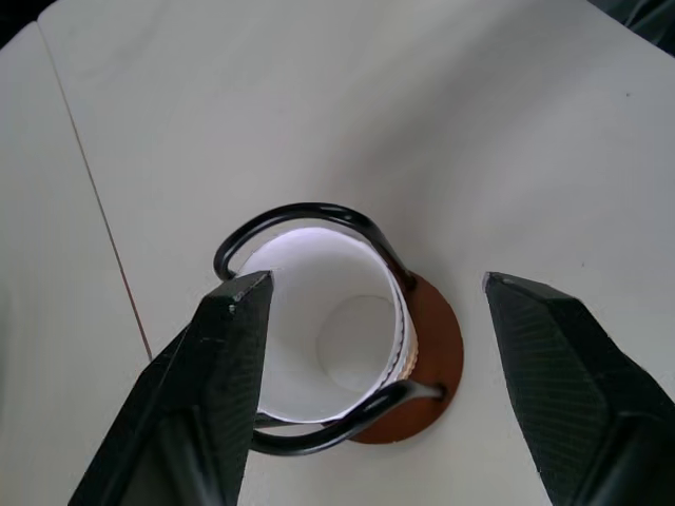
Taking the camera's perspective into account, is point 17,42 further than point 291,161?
Yes

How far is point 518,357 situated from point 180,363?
6.6cm

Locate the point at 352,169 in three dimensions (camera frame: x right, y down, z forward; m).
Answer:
(0.011, -0.057, 0.277)

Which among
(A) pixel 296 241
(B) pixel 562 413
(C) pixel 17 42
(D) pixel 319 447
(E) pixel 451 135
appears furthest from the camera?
(C) pixel 17 42

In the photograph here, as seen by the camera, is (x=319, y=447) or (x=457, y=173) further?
(x=457, y=173)

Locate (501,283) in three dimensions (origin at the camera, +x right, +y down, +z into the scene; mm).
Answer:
(38, 6, 95)

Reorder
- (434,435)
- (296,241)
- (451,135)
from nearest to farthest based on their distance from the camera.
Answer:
(296,241) < (434,435) < (451,135)

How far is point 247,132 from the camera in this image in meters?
0.32

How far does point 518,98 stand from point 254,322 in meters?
0.24

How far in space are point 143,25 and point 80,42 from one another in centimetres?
8.2

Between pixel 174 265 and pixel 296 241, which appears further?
pixel 174 265

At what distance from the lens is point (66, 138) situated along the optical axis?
390 mm

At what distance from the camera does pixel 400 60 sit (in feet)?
0.96

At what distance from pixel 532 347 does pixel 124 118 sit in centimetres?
39.8

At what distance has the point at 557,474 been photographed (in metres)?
0.07

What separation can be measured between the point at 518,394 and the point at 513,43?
261 millimetres

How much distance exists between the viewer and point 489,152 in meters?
0.25

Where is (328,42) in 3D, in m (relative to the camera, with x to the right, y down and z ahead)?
(-0.006, -0.164, 0.319)

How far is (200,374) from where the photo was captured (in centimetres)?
6.2

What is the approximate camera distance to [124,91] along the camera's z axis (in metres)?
0.39

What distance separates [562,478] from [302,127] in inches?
10.76

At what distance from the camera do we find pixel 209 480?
0.209 ft

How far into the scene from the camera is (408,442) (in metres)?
0.22
